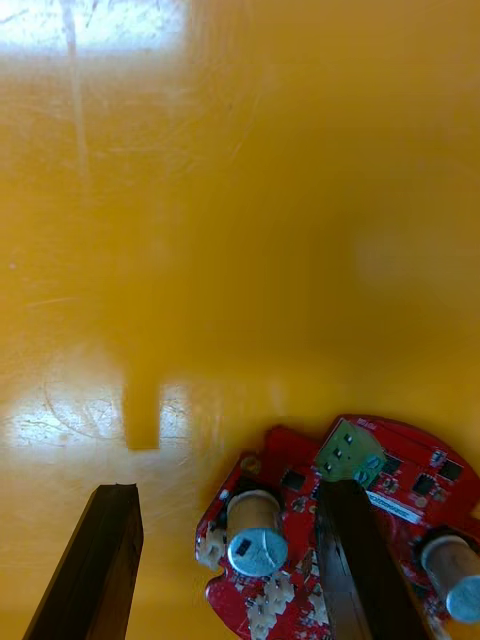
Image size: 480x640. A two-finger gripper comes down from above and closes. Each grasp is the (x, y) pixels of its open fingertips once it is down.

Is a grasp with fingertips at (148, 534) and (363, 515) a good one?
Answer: Yes

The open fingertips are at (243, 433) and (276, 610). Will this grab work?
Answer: Yes

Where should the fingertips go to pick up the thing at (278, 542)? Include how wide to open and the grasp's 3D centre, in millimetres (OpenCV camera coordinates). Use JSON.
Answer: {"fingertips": [[189, 529], [321, 520]], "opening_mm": 38, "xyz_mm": [7, 62, 113]}

